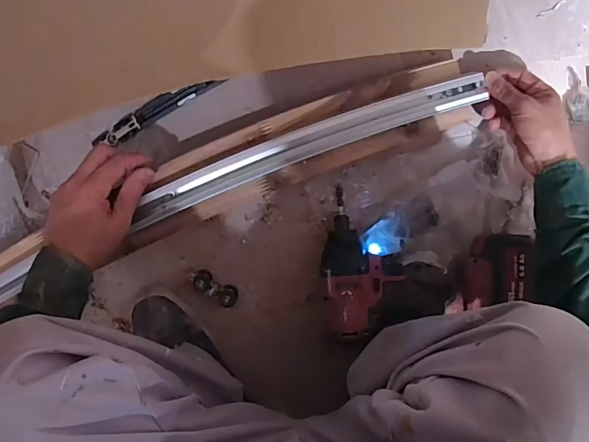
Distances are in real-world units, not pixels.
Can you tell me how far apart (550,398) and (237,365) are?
479 millimetres

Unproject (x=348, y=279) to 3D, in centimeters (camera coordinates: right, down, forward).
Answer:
(6.0, 6.4, 50.5)

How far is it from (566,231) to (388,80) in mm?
231

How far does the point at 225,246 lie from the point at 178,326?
0.12m

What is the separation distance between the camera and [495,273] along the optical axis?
1.589 feet

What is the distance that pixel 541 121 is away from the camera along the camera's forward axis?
0.41 meters

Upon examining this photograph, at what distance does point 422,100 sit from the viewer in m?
0.46

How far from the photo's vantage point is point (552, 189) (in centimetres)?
40.4

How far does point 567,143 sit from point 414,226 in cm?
21.0

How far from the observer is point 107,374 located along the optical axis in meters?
0.26

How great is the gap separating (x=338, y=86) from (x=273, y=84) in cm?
7.3

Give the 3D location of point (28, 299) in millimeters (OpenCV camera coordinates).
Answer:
(-247, 61, 370)

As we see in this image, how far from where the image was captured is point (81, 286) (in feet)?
1.35

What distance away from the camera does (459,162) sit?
49.8 centimetres

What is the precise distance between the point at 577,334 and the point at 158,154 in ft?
1.53

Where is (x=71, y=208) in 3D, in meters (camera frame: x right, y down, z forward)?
(-0.207, -0.019, 0.394)

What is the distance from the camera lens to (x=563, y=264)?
0.37 metres

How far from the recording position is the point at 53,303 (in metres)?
0.39
